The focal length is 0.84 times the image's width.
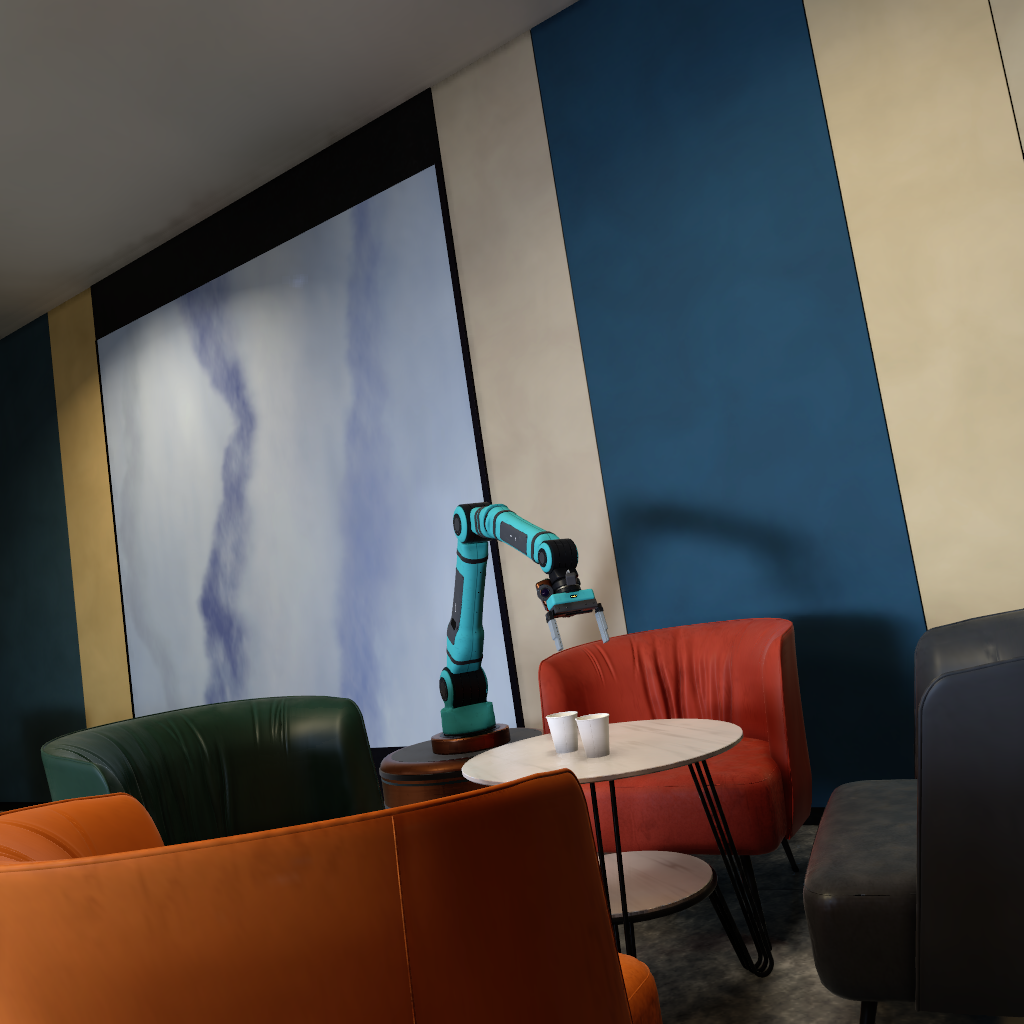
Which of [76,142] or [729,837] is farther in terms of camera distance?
[76,142]

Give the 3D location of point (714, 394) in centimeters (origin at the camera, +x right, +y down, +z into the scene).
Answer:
(72.8, -42.3, 310.8)

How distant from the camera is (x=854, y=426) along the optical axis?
2.840 meters

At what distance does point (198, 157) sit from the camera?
13.541 feet

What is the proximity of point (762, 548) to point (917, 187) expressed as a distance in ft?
4.121

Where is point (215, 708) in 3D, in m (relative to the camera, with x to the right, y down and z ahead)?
(-0.796, 0.527, 2.320)

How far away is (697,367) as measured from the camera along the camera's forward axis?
3144 mm

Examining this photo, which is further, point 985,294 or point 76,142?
point 76,142

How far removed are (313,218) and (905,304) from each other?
9.183ft

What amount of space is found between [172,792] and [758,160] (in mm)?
2712

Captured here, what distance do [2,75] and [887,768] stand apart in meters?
4.113

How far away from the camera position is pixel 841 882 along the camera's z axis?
1.318 meters

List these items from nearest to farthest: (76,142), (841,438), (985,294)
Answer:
(985,294), (841,438), (76,142)

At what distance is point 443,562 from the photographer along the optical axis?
3.791m

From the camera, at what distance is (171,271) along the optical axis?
192.48 inches

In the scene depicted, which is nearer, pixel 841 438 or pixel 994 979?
pixel 994 979

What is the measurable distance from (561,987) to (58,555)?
5.548m

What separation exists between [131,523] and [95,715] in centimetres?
123.6

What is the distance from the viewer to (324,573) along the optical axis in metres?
4.200

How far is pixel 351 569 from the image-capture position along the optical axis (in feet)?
13.450

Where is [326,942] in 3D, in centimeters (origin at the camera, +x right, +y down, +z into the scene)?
(-15.3, 35.5, 71.3)

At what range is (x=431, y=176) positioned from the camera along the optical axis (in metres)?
3.840

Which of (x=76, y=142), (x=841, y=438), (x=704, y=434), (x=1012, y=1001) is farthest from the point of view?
(x=76, y=142)
